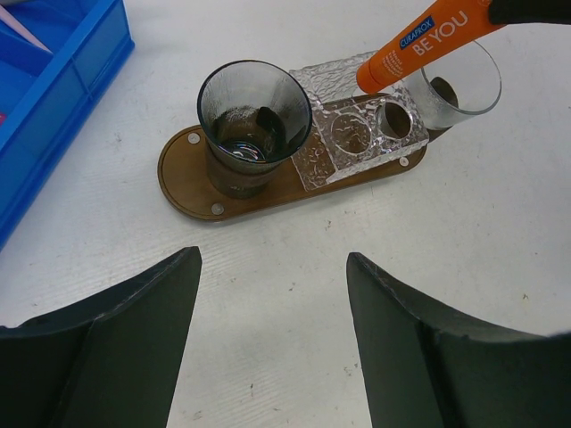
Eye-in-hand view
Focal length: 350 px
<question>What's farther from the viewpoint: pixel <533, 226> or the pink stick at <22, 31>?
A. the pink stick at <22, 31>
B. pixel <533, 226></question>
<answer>B.</answer>
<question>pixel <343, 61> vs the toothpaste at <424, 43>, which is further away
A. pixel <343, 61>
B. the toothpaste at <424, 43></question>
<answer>A.</answer>
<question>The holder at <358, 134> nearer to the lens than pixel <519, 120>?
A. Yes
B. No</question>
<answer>A.</answer>
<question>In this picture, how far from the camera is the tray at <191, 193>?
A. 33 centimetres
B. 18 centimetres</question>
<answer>A.</answer>
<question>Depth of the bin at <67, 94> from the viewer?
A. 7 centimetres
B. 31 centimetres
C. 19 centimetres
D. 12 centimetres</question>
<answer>B.</answer>
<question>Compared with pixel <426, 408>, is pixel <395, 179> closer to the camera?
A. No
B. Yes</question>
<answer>A.</answer>
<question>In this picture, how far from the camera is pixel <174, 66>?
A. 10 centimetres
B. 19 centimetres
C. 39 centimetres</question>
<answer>C.</answer>
